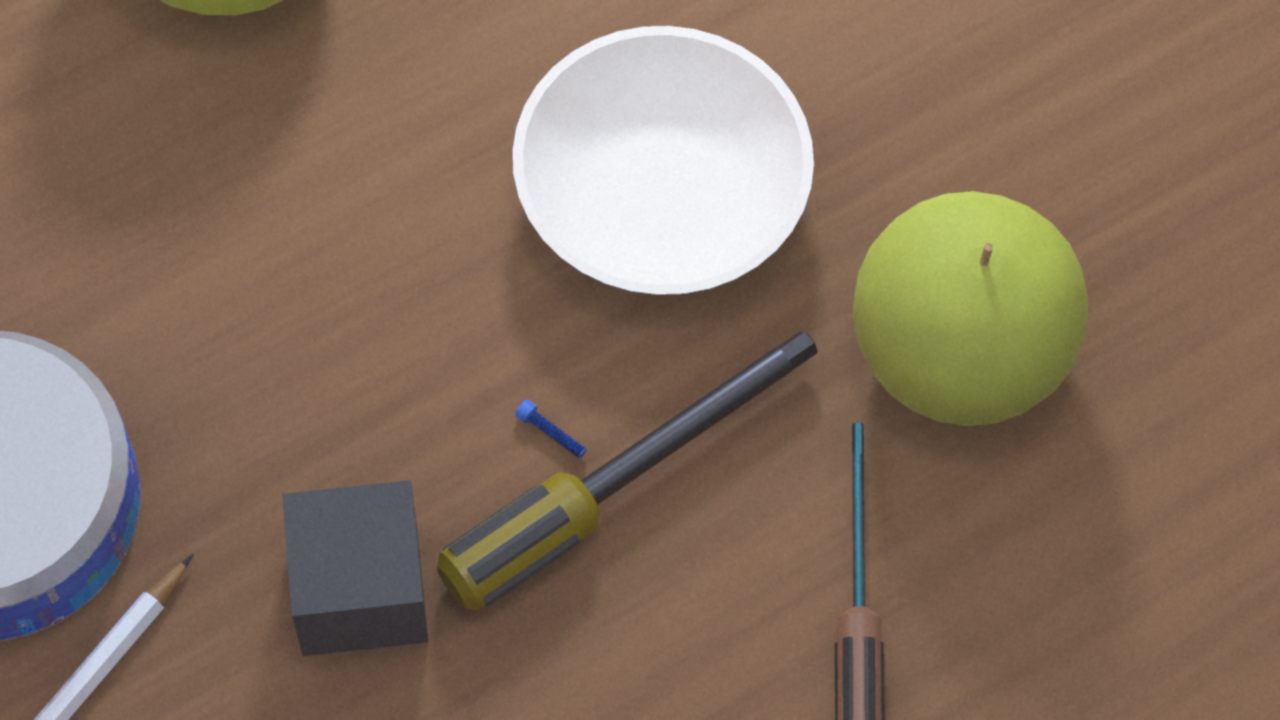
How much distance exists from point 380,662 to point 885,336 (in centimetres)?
17.1

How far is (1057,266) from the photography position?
84.6 centimetres

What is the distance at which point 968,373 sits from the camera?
0.841 m

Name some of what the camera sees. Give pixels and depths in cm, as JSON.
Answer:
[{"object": "block", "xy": [354, 568], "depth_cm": 82.7}, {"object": "bowl", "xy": [663, 160], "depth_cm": 91.6}]

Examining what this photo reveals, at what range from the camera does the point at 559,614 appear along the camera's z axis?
861mm

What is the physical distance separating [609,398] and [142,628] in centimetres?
15.2

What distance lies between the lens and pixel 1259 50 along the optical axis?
941 millimetres

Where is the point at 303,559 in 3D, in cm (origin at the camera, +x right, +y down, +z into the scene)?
(-9.3, 5.5, 82.8)

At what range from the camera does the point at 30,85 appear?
3.038ft

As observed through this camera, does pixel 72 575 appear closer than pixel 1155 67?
Yes

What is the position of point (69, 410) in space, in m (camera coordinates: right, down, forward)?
(-0.161, 0.014, 0.845)

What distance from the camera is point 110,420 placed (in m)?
0.846

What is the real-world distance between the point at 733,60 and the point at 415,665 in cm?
20.8

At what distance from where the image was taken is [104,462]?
2.754 feet

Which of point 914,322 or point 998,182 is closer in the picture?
point 914,322

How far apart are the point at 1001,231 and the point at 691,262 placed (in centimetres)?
10.3

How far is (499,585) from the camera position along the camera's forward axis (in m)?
0.849
